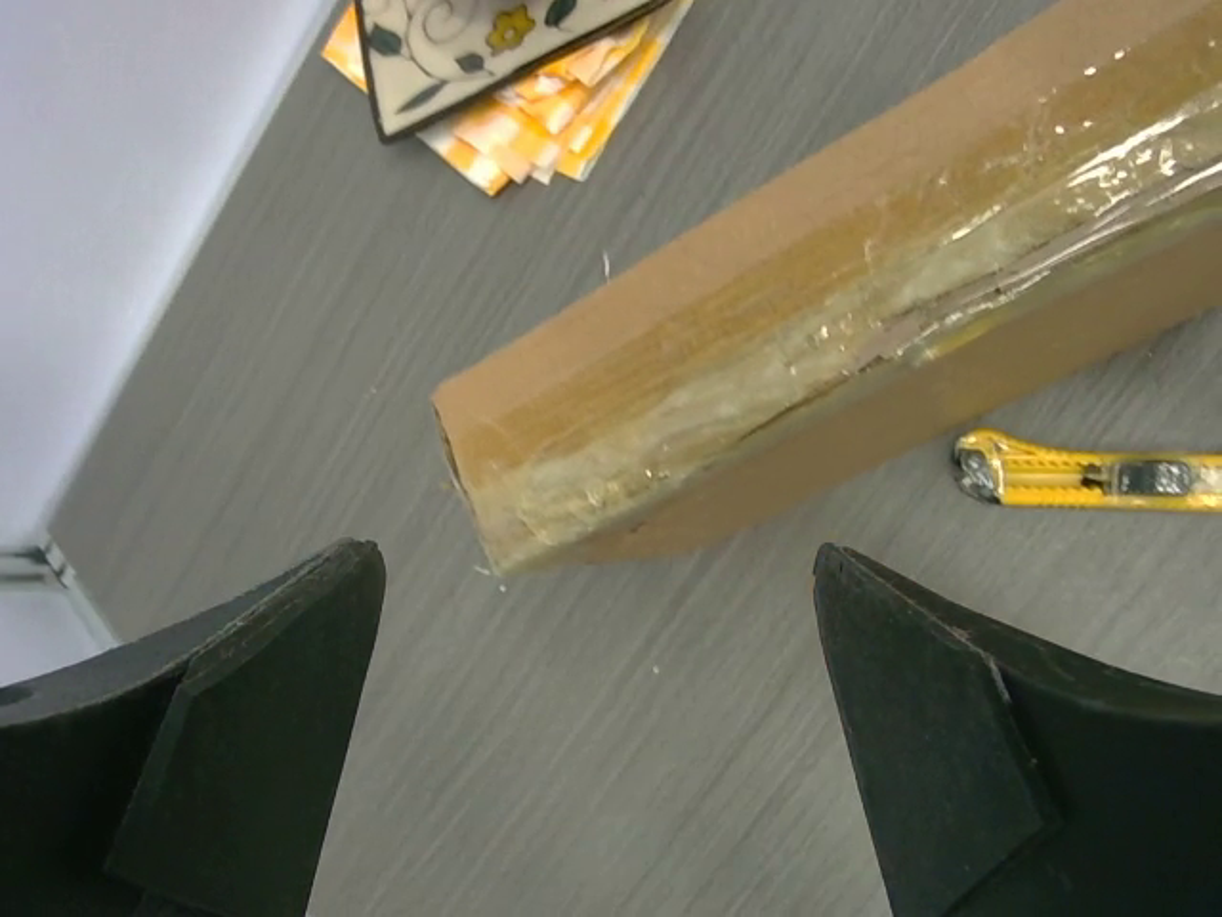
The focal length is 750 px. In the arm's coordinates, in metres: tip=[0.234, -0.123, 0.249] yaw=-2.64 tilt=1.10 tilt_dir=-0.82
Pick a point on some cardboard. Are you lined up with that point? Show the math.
Cardboard: pixel (1020, 224)
Going straight down, the gripper lands at: (813, 574)
Error right in the picture ~ 0.085 m
Error up in the picture ~ 0.076 m
Picture right, in the arm's axes = (cos(yaw), sin(yaw)) = (cos(-2.64), sin(-2.64)) = (-0.877, -0.481)
Picture up, in the arm's axes = (-sin(yaw), cos(yaw)) = (0.481, -0.877)
Move = error right * picture right + error up * picture up = 0.085 * (-0.877, -0.481) + 0.076 * (0.481, -0.877) = (-0.038, -0.108) m
New position = tip + move = (0.234, -0.123) + (-0.038, -0.108) = (0.196, -0.231) m
Length of the move = sqrt((-0.038)**2 + (-0.108)**2) = 0.114 m
Lined up (within 0.02 m)? 0.114 >= 0.02, so no
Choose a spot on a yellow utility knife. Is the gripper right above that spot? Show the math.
Yellow utility knife: pixel (1003, 469)
Going straight down, the gripper lands at: (813, 574)
Error right in the picture ~ 0.085 m
Error up in the picture ~ 0.045 m
Picture right, in the arm's axes = (cos(yaw), sin(yaw)) = (cos(-2.64), sin(-2.64)) = (-0.877, -0.481)
Picture up, in the arm's axes = (-sin(yaw), cos(yaw)) = (0.481, -0.877)
Move = error right * picture right + error up * picture up = 0.085 * (-0.877, -0.481) + 0.045 * (0.481, -0.877) = (-0.053, -0.080) m
New position = tip + move = (0.234, -0.123) + (-0.053, -0.080) = (0.181, -0.203) m
Length of the move = sqrt((-0.053)**2 + (-0.080)**2) = 0.096 m
Lined up (within 0.02 m)? 0.096 >= 0.02, so no
